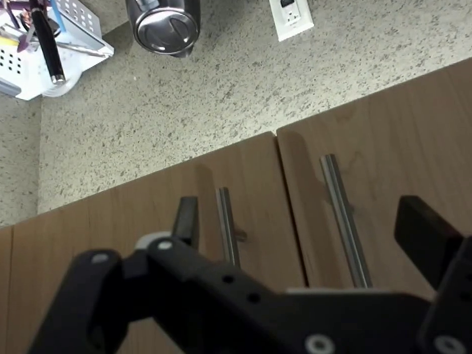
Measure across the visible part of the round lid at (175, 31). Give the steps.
Actual size ≈ 10.9 cm
Edge pixels: (137, 31), (198, 31)
Size in the image = 198 - 137 = 61 px
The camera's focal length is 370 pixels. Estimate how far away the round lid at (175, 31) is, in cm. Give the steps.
Distance from the camera = focal length · actual size / size in the image = 370 · 10.9 / 61 = 66.1 cm
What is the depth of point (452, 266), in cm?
9.8
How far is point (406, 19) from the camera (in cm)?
60.8
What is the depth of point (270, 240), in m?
0.307
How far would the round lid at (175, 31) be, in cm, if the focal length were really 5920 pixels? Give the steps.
Distance from the camera = focal length · actual size / size in the image = 5920 · 10.9 / 61 = 1057.8 cm
